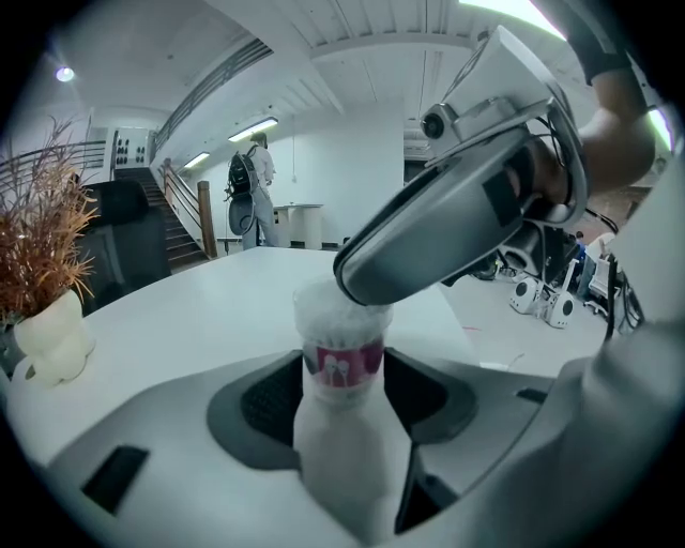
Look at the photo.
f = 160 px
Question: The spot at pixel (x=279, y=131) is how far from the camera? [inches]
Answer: The spot at pixel (x=279, y=131) sits about 93.8 in away.

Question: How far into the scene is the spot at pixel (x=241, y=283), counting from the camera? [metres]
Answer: 0.285 m.

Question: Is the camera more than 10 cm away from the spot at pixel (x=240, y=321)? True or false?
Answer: True.

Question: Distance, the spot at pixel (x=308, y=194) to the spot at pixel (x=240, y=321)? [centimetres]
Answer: 294.3 cm

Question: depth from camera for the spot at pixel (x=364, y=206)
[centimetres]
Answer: Somewhere near 247.5 cm.

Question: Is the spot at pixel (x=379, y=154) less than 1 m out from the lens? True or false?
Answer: False.

